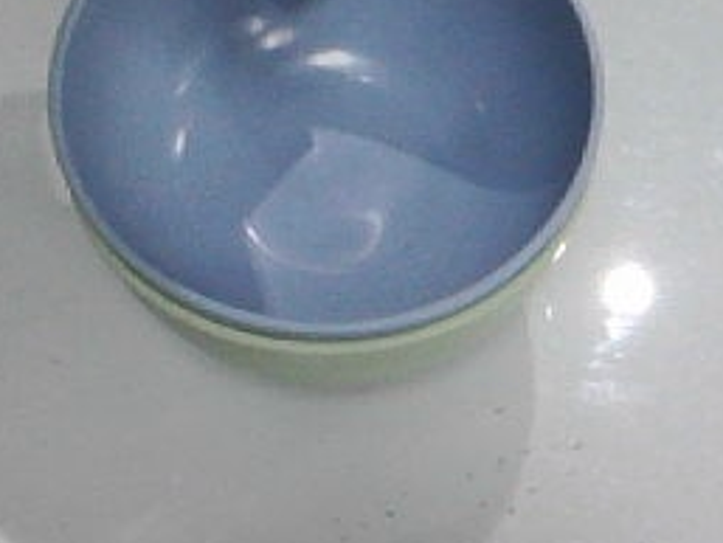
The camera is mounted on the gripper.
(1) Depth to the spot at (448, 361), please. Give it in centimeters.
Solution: 38.6 cm
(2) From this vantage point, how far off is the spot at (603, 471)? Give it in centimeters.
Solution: 36.7 cm
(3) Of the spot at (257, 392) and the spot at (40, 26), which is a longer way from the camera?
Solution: The spot at (40, 26)
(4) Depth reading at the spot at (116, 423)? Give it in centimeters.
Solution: 37.8 cm
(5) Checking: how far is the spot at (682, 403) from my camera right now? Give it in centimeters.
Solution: 37.7 cm
